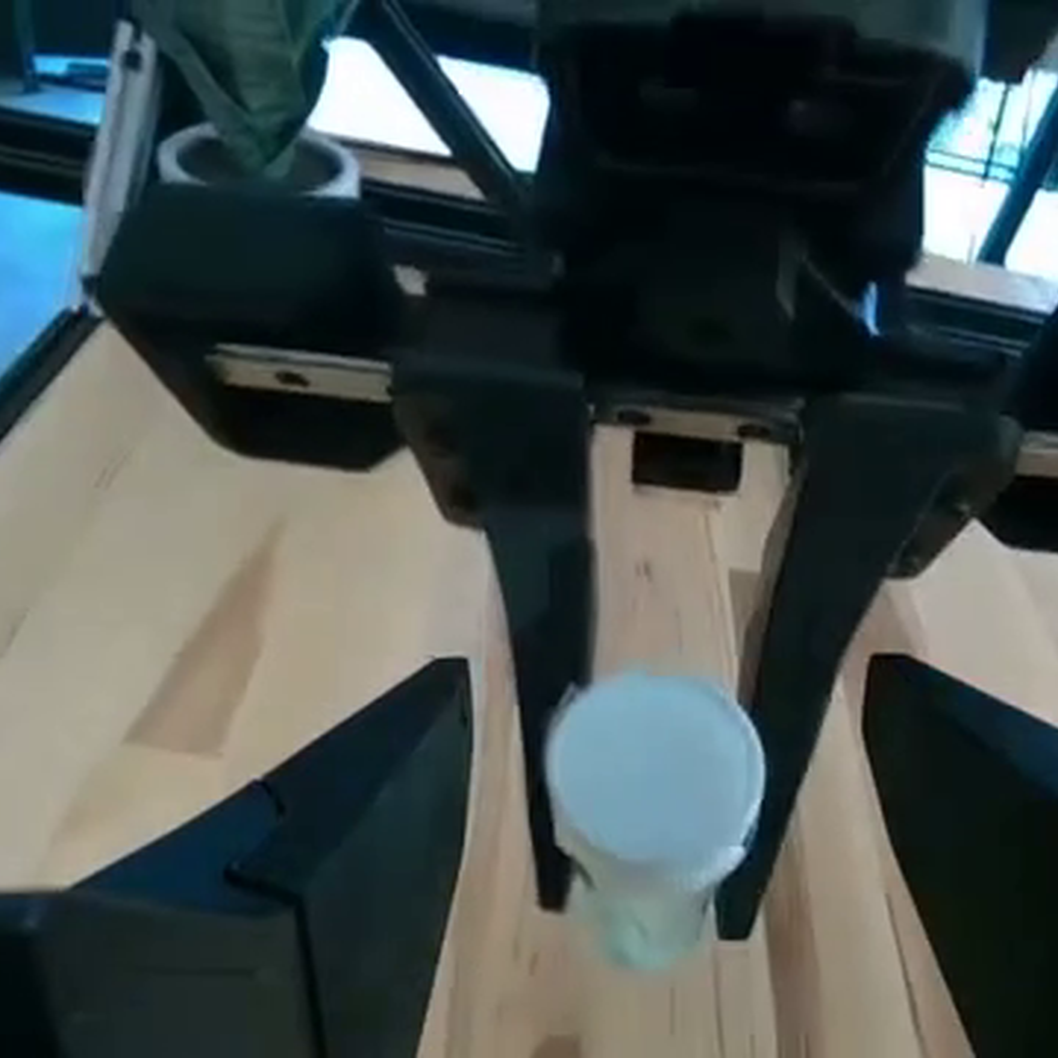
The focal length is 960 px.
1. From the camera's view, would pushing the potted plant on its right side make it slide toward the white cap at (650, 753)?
No.
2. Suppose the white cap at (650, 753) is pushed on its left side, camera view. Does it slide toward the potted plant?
No.
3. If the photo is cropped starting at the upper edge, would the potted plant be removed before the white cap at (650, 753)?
Yes.
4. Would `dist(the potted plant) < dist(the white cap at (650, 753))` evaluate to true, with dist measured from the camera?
No.
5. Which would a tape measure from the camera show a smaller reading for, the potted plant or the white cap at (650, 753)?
The white cap.
